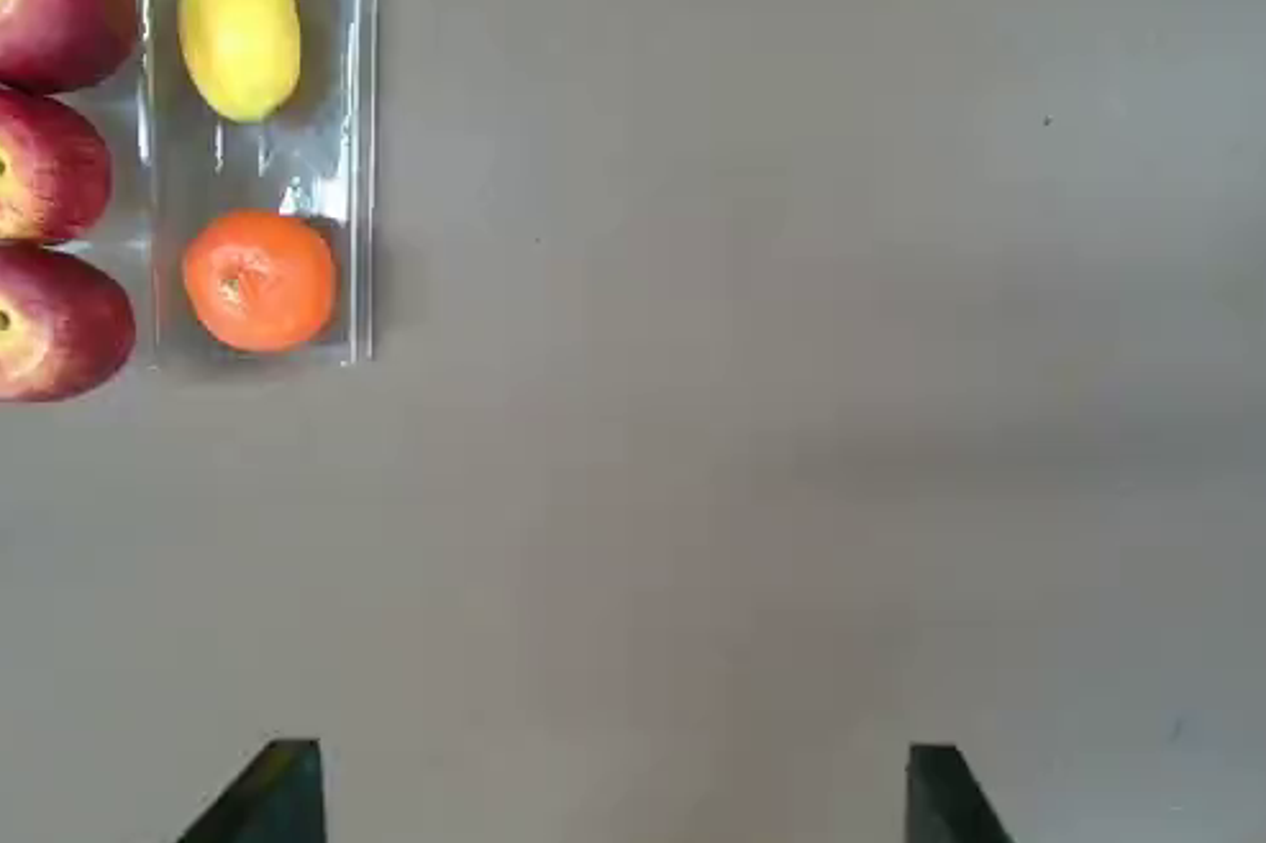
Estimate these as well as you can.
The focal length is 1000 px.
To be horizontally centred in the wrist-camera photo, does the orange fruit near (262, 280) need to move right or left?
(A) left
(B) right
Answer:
(B) right
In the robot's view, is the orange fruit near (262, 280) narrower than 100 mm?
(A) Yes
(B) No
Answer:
(A) Yes
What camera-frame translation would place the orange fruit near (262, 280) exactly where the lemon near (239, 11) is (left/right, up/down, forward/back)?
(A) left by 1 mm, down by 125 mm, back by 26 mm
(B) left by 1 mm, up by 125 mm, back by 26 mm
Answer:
(B) left by 1 mm, up by 125 mm, back by 26 mm
